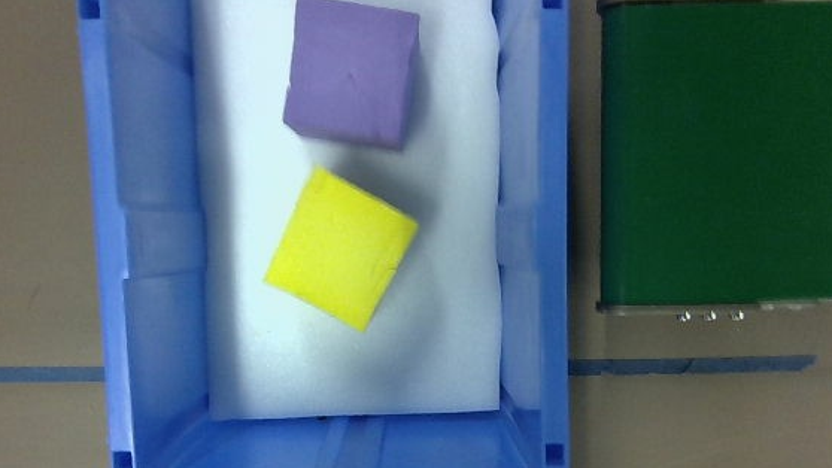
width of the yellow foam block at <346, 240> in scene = 6 centimetres
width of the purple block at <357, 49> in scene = 6 centimetres
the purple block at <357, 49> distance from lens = 33 centimetres
